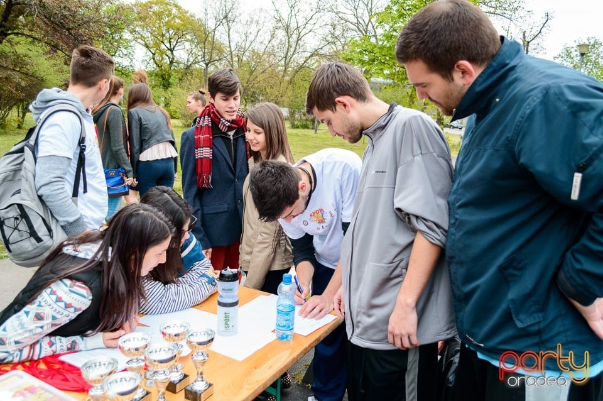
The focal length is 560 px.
3D dist the silver trophy at pixel (176, 338) to the teenage boy with backpack at pixel (69, 147) (m) = 1.14
est. distance the plastic water bottle at pixel (285, 309) to the red and white striped scarf at pixel (207, 140) (m) = 1.36
the teenage boy with backpack vs the silver trophy at pixel (176, 338) nearer = silver trophy
